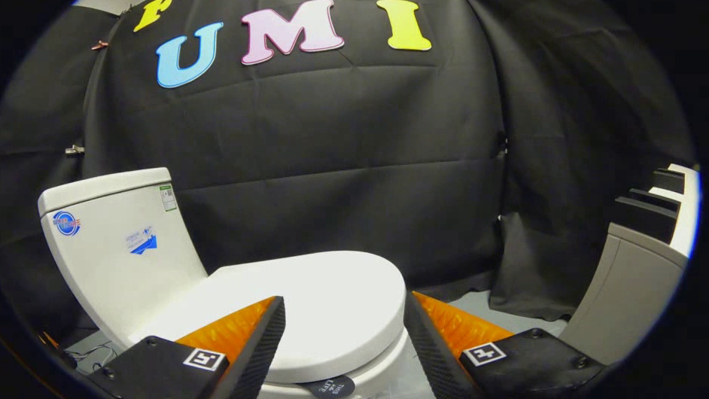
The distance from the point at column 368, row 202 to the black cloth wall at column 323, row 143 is 0.28m.
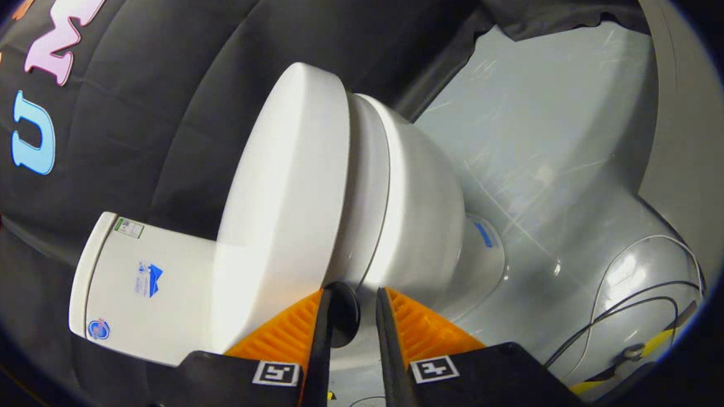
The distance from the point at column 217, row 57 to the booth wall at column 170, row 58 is 0.14m.
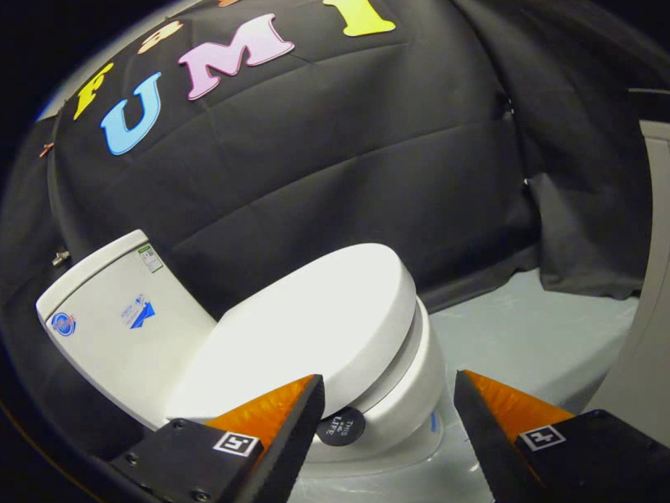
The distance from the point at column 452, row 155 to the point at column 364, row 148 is 0.28m.
